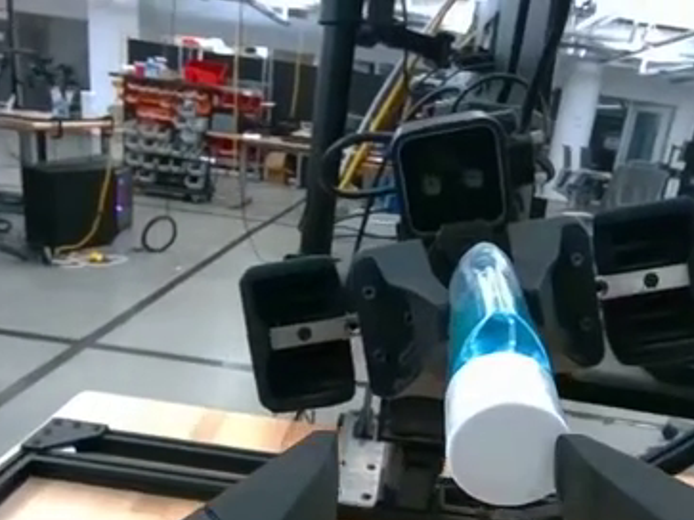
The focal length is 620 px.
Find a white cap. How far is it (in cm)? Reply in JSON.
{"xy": [505, 419], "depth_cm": 10.9}
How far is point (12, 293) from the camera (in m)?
3.296
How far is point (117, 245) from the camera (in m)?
4.336
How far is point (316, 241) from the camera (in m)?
0.872
